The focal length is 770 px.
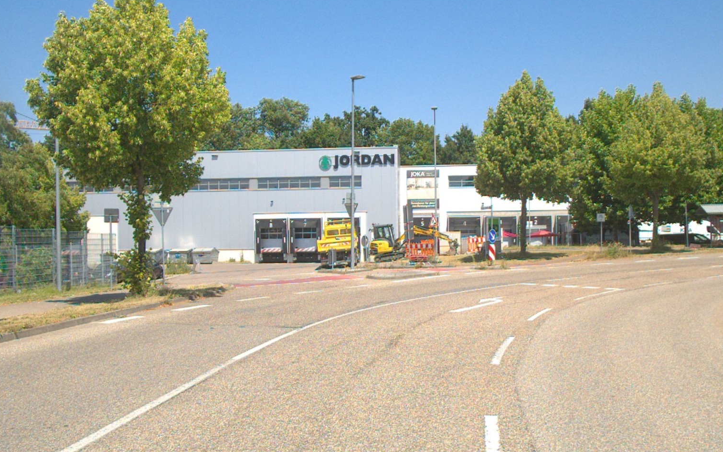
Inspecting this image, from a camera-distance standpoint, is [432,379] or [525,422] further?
[432,379]

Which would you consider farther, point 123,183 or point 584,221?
point 584,221

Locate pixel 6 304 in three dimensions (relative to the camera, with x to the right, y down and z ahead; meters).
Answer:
(-9.10, 1.92, 19.75)

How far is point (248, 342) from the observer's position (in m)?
11.9

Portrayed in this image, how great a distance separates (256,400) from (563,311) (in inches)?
434

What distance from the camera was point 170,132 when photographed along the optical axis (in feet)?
58.4

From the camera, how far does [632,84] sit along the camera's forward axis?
56.8m

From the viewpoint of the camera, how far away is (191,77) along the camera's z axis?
17925 mm

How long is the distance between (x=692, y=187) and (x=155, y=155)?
35.7 m

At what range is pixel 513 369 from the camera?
9.36 meters

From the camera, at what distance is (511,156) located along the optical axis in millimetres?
44860

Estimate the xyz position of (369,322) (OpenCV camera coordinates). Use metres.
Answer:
(0.16, 1.75, 14.68)

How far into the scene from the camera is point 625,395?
7712 mm

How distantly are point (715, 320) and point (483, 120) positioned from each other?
1267 inches

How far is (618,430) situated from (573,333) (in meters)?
6.77

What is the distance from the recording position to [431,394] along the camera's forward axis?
7779 mm

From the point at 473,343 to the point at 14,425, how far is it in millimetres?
6957

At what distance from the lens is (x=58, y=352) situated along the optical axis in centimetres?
1051

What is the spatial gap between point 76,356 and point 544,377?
6.01 m

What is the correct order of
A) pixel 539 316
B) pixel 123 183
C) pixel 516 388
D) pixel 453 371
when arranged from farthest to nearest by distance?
pixel 123 183
pixel 539 316
pixel 453 371
pixel 516 388

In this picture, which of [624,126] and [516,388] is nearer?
[516,388]

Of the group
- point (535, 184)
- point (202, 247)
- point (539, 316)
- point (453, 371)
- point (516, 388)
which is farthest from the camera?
point (202, 247)

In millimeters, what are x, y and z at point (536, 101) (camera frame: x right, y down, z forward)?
(10152, -6885, 44782)
